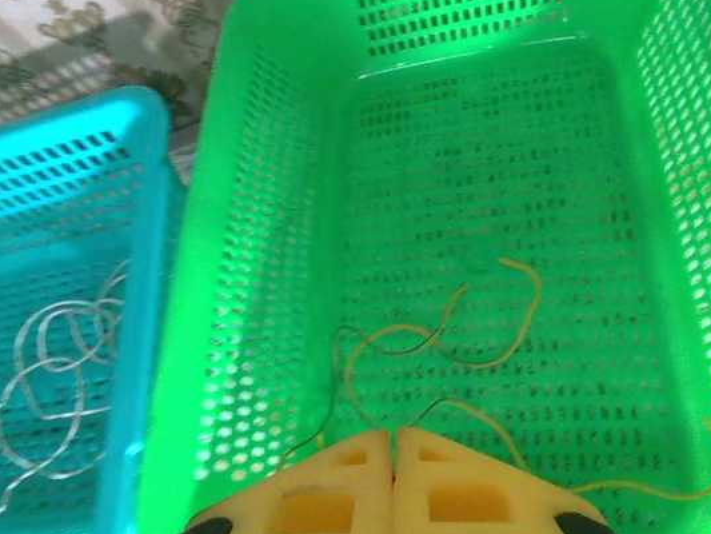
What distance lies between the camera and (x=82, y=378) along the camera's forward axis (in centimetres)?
36.1

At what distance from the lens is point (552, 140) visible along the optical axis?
0.312 metres

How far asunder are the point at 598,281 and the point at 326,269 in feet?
0.514

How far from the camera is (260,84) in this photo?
0.308 m

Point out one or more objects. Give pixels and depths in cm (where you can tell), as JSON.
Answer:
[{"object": "yellowish cable", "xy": [508, 354]}, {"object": "green basket", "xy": [263, 100], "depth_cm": 30.8}]

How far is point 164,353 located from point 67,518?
6.78 inches

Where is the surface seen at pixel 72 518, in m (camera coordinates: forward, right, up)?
(0.321, -0.169, -0.150)

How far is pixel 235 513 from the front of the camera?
66mm

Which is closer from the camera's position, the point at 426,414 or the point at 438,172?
the point at 426,414

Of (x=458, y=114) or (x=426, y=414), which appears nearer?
(x=426, y=414)

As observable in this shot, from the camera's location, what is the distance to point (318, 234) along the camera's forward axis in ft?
1.075

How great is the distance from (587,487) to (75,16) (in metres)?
0.422

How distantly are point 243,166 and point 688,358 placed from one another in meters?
0.245

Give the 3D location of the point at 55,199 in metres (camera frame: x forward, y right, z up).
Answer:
(0.366, -0.205, 0.046)

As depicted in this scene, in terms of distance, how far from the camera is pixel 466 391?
277 millimetres

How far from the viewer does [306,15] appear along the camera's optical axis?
0.329m

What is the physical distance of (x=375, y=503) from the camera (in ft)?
0.219
